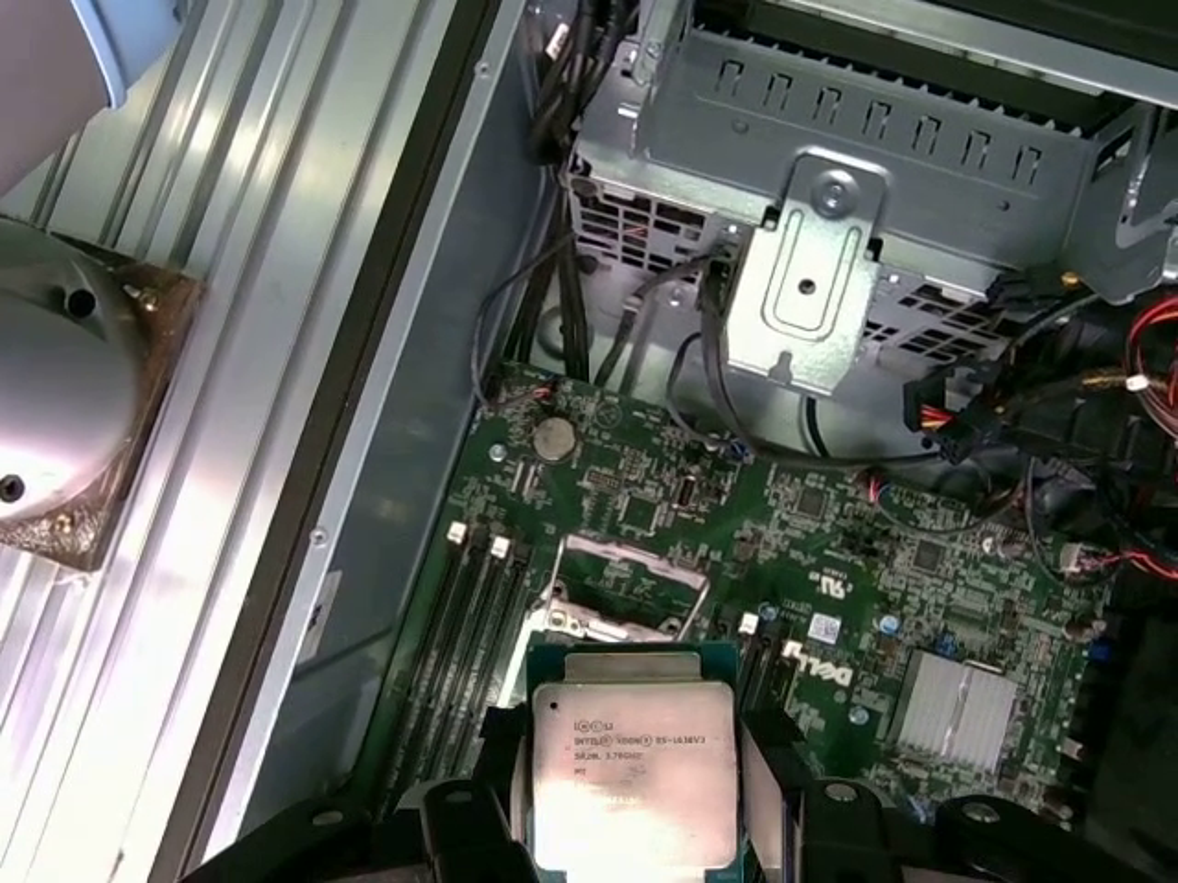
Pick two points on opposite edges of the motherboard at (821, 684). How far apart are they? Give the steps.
Actual size: about 30.4 cm
Endpoints: (422, 571), (1067, 755)
Size in the image = sqrt((1067 - 422)^2 + (755 - 571)^2) = 671 px
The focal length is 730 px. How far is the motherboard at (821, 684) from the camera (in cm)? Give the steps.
Distance from the camera = focal length * actual size / size in the image = 730 * 30.4 / 671 = 33.1 cm
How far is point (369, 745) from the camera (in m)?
0.334
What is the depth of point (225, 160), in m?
0.381
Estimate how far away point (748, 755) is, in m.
0.142
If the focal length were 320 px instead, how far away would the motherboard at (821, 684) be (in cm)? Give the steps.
Distance from the camera = focal length * actual size / size in the image = 320 * 30.4 / 671 = 14.5 cm
